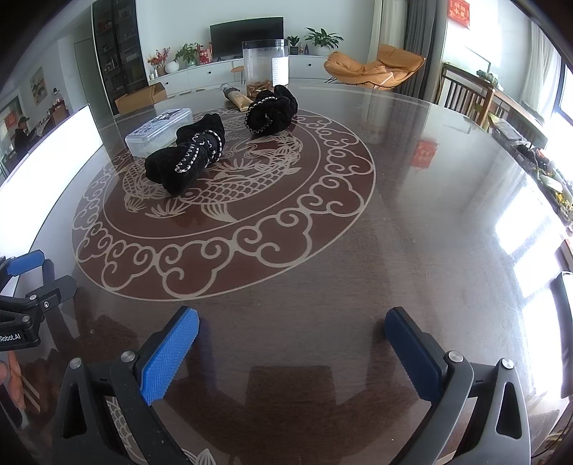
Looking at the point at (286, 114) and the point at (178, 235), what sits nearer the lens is the point at (178, 235).
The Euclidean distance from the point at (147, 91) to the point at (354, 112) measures 280.9 centimetres.
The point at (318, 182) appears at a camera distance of 17.5 centimetres.
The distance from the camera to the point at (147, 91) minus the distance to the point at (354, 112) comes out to 142.2 centimetres.
